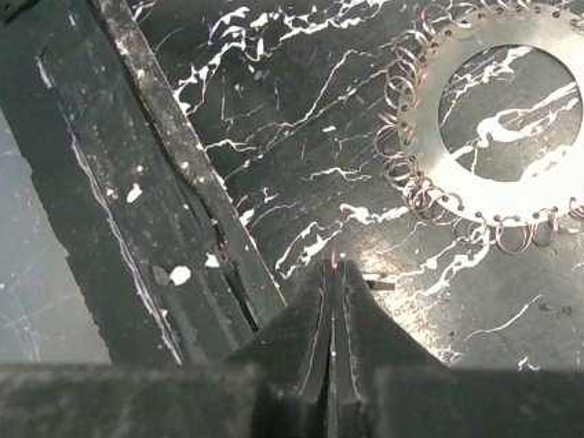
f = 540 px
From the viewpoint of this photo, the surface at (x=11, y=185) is forty-eight centimetres away.
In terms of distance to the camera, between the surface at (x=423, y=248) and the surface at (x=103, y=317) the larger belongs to the surface at (x=103, y=317).
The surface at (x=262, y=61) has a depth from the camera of thirty-nine centimetres.
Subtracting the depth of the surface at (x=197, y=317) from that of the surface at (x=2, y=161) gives eight centimetres.
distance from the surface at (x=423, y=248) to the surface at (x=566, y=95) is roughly thirteen centimetres
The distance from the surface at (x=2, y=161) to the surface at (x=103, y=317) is seventeen centimetres.
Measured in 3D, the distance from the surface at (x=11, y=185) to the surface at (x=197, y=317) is twenty-one centimetres.
